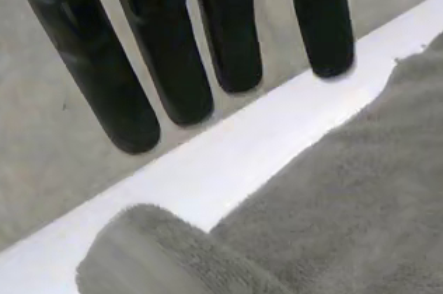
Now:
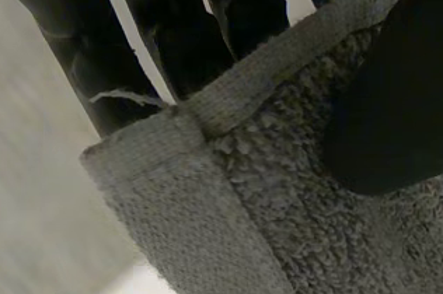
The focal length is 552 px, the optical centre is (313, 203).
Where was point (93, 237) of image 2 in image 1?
out of view
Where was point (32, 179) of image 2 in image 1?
out of view
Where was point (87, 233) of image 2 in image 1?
out of view
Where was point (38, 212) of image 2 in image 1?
out of view
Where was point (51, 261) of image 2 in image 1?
out of view
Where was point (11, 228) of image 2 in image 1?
out of view
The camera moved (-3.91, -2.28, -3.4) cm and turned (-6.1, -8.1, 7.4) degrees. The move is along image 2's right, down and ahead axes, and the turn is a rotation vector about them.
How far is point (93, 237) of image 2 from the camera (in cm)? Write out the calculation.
Match in image 1: out of view, so can't triangulate
Depth ≈ 64.2 cm
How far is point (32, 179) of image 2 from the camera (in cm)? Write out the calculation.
Match in image 1: out of view, so can't triangulate
Depth ≈ 59.9 cm
